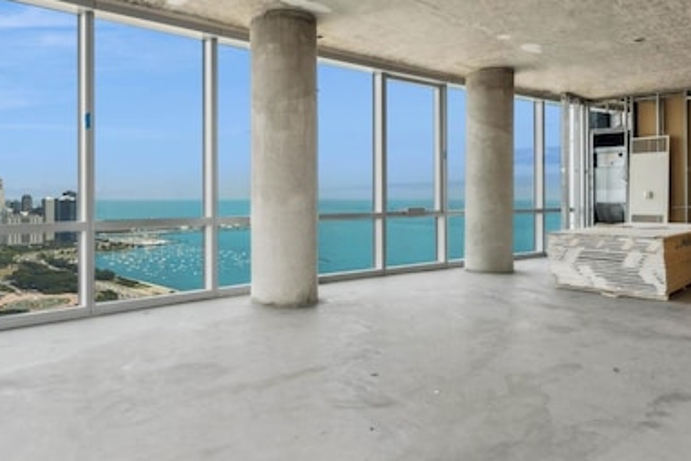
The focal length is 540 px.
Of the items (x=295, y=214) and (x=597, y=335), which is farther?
(x=295, y=214)

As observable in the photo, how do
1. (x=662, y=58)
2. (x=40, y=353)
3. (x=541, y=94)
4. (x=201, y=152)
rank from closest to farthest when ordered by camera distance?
(x=40, y=353), (x=201, y=152), (x=662, y=58), (x=541, y=94)

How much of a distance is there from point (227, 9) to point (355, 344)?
3881mm

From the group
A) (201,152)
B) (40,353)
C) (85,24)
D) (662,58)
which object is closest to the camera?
(40,353)

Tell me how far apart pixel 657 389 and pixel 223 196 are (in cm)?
500

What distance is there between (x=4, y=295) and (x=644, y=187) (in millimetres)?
11009

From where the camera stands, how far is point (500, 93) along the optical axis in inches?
343

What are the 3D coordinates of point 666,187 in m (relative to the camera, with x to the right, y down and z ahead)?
(6.39, -0.88, 10.64)

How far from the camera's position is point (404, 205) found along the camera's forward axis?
8.86 metres

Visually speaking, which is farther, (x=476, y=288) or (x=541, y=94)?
(x=541, y=94)

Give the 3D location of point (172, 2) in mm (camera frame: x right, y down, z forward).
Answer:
(-1852, -2453, 5685)

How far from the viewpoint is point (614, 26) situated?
21.0 feet

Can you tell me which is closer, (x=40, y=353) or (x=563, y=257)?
(x=40, y=353)

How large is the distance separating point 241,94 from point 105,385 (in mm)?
4260

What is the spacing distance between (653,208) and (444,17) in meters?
7.17

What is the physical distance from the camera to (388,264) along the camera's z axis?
8823mm

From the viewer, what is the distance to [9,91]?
6125 mm

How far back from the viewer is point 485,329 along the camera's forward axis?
16.7ft

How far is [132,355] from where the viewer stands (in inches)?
172

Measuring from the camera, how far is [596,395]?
341 centimetres

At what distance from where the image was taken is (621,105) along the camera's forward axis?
1145cm

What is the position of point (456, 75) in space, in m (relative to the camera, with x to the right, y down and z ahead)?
(1.94, -2.72, 9.24)

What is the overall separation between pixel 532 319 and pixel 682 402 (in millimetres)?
2250
